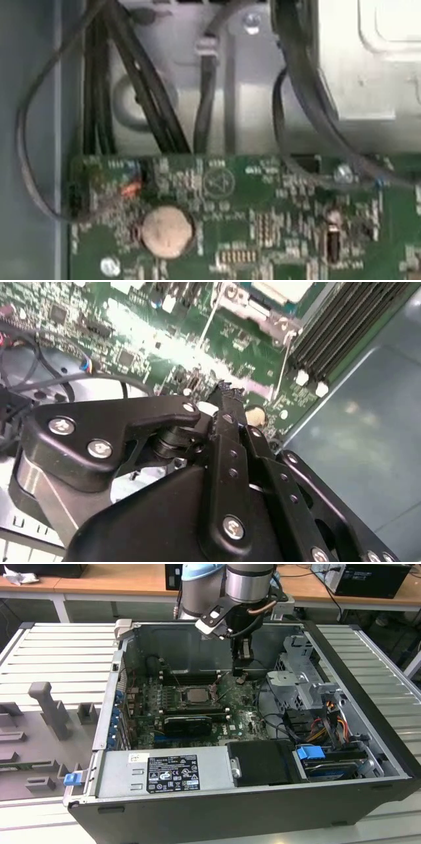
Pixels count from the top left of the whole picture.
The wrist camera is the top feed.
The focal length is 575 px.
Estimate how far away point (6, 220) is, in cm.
18.1
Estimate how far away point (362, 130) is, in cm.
24.6
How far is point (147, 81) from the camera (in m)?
0.24
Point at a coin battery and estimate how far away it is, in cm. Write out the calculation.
Pixel: (164, 231)
Opposite edges: (147, 213), (185, 250)
Size in the image = √((185 - 147)² + (250 - 213)²) = 53 px
Actual size ≈ 2.1 cm
Depth = focal length × actual size / size in the image = 575 × 2.1 / 53 = 22.8 cm
